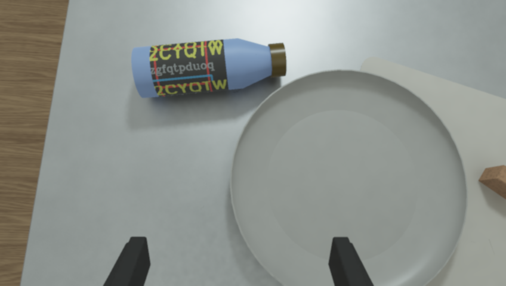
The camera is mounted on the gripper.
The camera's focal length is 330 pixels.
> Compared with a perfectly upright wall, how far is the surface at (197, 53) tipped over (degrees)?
84
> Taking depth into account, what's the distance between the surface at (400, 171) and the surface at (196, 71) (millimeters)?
202
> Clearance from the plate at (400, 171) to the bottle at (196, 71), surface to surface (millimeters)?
8
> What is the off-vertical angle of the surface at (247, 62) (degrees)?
59
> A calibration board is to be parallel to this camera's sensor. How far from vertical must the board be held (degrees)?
79
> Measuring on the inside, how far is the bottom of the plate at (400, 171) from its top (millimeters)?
21
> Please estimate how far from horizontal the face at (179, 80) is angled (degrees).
49
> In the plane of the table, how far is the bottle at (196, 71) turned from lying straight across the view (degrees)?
6
